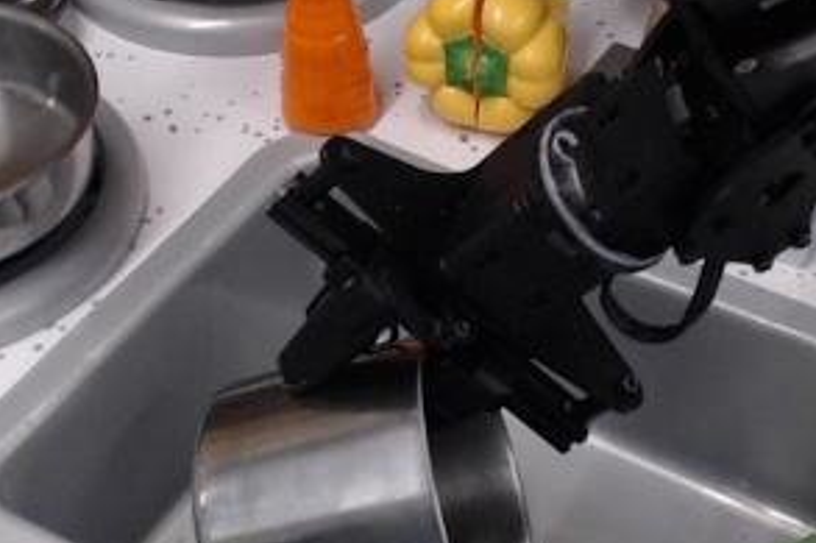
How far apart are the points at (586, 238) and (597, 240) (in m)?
0.003
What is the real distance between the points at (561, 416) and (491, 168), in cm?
6.5
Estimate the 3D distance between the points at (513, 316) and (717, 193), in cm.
7.4
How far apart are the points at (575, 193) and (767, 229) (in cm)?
4.2
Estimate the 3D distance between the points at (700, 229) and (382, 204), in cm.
8.1
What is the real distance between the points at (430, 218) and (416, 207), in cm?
0.4
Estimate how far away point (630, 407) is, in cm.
41.8
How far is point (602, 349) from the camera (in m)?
0.420
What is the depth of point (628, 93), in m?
0.363
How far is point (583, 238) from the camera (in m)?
0.365
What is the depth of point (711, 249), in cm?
36.7
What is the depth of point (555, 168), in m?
0.369
